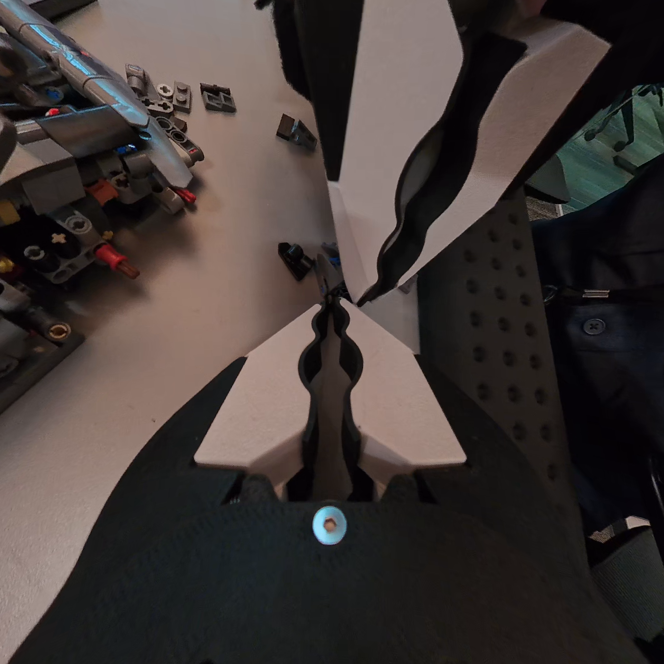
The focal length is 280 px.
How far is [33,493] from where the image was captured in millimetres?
99

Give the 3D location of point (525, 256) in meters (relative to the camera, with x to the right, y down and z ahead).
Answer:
(0.140, -0.055, 0.202)

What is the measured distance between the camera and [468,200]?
0.093 metres

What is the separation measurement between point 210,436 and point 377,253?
3.14 inches

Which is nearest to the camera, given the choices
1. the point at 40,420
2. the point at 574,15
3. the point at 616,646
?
the point at 616,646

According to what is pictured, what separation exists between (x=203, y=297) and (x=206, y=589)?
11.7 cm

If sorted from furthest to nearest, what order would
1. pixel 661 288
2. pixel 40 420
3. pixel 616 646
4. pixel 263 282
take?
pixel 661 288 > pixel 263 282 > pixel 40 420 > pixel 616 646

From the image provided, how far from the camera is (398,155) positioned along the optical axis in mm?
77

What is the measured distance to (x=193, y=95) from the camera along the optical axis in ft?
0.521

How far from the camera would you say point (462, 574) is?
0.043 m

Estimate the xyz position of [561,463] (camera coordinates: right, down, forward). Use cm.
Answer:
(13.7, 7.9, 16.7)

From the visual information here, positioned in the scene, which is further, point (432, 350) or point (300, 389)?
point (432, 350)

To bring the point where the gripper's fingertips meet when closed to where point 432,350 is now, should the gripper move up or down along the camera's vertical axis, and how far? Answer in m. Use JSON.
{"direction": "down", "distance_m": 0.027}

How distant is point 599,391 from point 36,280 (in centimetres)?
36.8

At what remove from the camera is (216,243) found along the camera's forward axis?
144 mm

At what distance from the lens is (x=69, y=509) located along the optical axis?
101 millimetres

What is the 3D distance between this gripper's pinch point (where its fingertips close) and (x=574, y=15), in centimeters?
11.8

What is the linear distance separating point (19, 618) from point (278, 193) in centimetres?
20.3

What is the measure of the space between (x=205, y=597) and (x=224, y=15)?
28.4 centimetres

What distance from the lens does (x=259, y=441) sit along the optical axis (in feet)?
0.221

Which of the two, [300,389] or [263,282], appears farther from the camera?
[263,282]

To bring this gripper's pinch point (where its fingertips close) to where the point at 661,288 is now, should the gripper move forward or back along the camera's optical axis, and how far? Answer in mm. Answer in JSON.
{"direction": "forward", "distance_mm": 56}

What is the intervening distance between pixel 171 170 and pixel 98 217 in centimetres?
3.5

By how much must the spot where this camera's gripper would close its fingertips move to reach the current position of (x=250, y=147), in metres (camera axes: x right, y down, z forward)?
(-0.048, -0.094, 0.013)

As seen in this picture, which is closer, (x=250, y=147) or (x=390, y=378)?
(x=390, y=378)

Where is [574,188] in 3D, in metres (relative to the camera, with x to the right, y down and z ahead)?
(1.580, -0.930, 1.811)

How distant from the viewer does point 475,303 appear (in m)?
0.174
